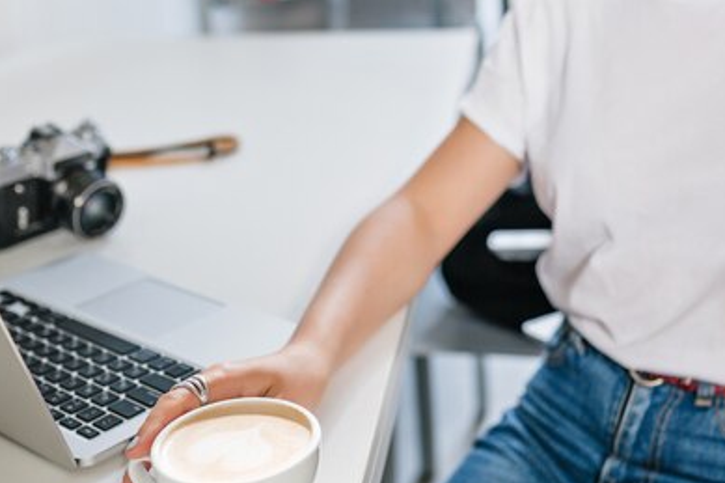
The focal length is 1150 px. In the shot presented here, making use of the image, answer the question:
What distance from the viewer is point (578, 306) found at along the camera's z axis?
963 mm

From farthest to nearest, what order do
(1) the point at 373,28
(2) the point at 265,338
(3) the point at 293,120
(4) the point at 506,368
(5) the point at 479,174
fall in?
(1) the point at 373,28 → (4) the point at 506,368 → (3) the point at 293,120 → (5) the point at 479,174 → (2) the point at 265,338

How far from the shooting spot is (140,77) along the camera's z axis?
5.49ft

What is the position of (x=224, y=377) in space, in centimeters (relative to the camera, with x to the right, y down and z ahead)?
(-8, 8, 70)

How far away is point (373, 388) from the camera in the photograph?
0.78m

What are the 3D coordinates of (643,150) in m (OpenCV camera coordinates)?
(0.23, -0.07, 0.92)

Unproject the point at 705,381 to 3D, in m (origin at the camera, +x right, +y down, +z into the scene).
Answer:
(0.27, 0.11, 0.90)

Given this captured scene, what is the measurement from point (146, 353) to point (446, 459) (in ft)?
4.32

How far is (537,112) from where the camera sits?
0.98 meters

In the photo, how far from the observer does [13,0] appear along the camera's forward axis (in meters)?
1.85

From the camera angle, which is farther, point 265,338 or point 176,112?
point 176,112

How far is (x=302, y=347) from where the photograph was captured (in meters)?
0.77

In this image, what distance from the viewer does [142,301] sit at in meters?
0.89

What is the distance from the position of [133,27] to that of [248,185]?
137 cm

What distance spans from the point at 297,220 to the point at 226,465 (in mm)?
505

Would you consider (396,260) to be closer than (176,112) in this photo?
Yes

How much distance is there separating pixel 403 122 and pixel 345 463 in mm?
733

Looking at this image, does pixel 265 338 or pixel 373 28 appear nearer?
pixel 265 338

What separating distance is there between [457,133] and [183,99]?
626 millimetres

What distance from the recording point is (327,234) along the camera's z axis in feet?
3.41

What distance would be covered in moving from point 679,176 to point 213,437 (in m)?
0.47

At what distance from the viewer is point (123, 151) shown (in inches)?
50.1

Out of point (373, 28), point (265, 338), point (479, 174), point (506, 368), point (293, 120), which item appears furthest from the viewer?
point (373, 28)
